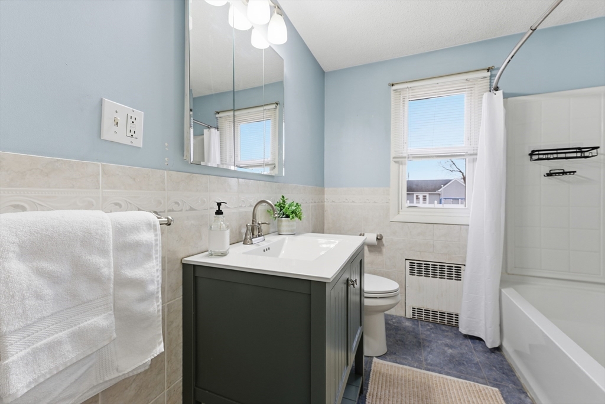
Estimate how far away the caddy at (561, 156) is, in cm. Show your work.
Opposite edges: (529, 159), (597, 154)
Real size: about 50.0 cm
Size in pixels = sqrt((597 - 529)^2 + (159 - 154)^2) = 68 px
Focal length: about 240 px
Distance = focal length * real size / size in pixels = 240 * 50.0 / 68 = 176.5 cm
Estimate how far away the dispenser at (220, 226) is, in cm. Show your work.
Opposite edges: (219, 201), (218, 256)
Real size: about 22.7 cm
Size in pixels = sqrt((219 - 218)^2 + (256 - 201)^2) = 55 px
Distance = focal length * real size / size in pixels = 240 * 22.7 / 55 = 99.1 cm
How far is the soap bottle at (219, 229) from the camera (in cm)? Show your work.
Opposite edges: (219, 201), (218, 256)
Real size: about 22.6 cm
Size in pixels = sqrt((219 - 218)^2 + (256 - 201)^2) = 55 px
Distance = focal length * real size / size in pixels = 240 * 22.6 / 55 = 98.6 cm
